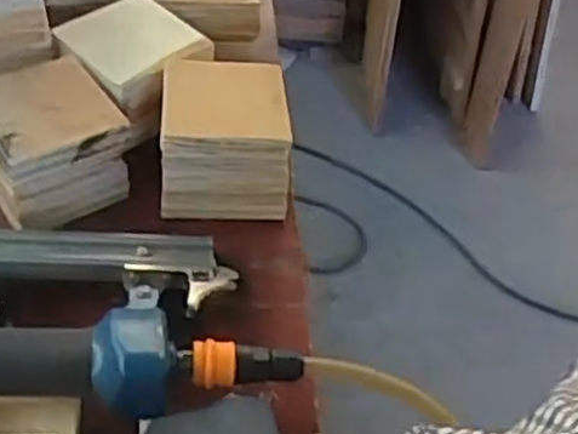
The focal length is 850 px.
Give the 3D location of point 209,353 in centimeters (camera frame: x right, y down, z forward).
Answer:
(-4.6, 7.7, 49.3)

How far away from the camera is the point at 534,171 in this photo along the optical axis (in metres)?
1.68

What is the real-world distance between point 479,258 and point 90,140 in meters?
1.04

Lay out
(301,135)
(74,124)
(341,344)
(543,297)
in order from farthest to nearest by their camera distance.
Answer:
(301,135), (543,297), (341,344), (74,124)

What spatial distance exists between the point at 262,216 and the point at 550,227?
1.05 m

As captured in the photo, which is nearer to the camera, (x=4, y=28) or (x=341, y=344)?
(x=4, y=28)

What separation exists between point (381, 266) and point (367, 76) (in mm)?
608

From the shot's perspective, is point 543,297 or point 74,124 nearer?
point 74,124

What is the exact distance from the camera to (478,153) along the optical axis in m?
1.69

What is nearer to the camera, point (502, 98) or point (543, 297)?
point (543, 297)

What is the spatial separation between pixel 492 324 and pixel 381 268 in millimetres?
196

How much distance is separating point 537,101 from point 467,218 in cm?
41.5

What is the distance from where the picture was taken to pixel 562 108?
1798 millimetres

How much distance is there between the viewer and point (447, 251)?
1.48m

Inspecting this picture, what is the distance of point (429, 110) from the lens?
179.7 centimetres

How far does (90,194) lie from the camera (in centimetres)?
59.1

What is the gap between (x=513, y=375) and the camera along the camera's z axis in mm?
1367

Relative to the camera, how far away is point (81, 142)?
0.56m

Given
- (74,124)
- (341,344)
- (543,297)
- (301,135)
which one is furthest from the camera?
(301,135)

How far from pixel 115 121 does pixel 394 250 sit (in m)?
0.92

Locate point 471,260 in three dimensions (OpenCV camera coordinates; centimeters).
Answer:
(30.6, 6.9, 148.5)

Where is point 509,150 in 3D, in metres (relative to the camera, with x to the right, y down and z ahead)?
(0.430, -0.134, 1.710)

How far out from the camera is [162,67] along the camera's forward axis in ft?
2.03
